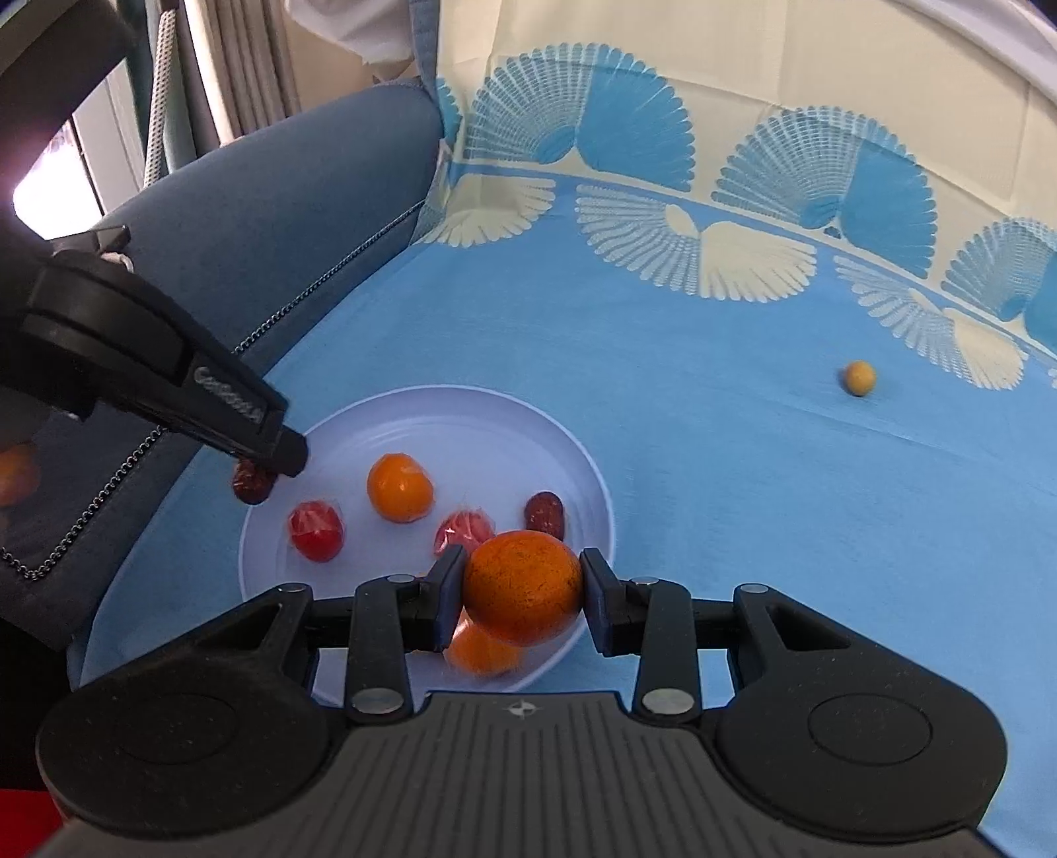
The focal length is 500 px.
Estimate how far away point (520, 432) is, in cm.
29.7
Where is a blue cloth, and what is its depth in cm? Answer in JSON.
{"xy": [900, 511], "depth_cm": 25.9}
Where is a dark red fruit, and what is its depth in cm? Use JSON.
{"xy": [317, 531], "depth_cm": 24.2}
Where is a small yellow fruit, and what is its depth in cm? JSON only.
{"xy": [860, 377], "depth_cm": 31.8}
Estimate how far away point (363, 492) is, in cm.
28.1
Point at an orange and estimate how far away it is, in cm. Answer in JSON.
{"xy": [522, 585], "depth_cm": 11.9}
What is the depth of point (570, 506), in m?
0.266
